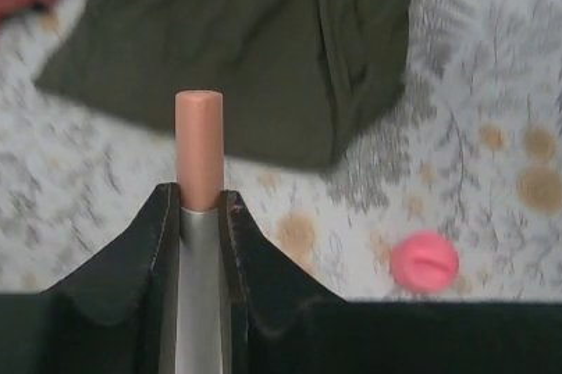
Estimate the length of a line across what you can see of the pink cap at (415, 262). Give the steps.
Real span ≈ 4.6 cm
Edge pixels: (390, 262), (458, 262)
Span in pixels = 458 − 390 = 68 px
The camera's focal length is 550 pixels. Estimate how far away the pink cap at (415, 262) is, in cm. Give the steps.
Depth = focal length × real span / span in pixels = 550 × 4.6 / 68 = 37.2 cm
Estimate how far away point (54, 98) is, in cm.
47.7
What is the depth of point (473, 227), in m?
0.427
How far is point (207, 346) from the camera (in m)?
0.142
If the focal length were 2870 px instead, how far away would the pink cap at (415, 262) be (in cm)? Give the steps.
Depth = focal length × real span / span in pixels = 2870 × 4.6 / 68 = 194.1 cm
